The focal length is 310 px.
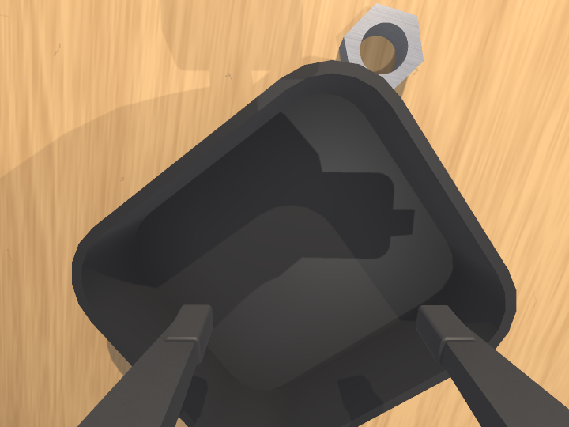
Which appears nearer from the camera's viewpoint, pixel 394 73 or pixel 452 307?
pixel 394 73

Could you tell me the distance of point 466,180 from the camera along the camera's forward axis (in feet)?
0.536

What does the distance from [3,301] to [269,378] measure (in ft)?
0.569

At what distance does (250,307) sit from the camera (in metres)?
0.182

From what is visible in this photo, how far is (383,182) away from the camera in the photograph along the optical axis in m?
0.162

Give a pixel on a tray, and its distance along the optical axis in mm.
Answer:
(299, 257), 174 mm

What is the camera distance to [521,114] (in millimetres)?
155

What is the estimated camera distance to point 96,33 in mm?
156

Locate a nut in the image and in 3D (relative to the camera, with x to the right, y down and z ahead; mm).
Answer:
(391, 30), at (49, -83, 140)

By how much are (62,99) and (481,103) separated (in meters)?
0.218

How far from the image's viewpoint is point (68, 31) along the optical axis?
15.6 cm

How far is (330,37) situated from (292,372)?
19.0cm

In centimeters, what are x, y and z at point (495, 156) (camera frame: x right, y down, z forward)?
(11.0, -2.9, 16.0)

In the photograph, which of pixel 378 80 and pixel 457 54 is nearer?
pixel 378 80

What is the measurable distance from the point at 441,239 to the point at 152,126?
16.8cm

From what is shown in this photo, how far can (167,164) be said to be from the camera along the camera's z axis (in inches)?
6.64

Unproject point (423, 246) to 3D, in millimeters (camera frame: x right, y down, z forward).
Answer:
(76, 18, 169)

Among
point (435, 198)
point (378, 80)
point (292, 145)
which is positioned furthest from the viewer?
point (292, 145)

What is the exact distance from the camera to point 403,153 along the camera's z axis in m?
0.136
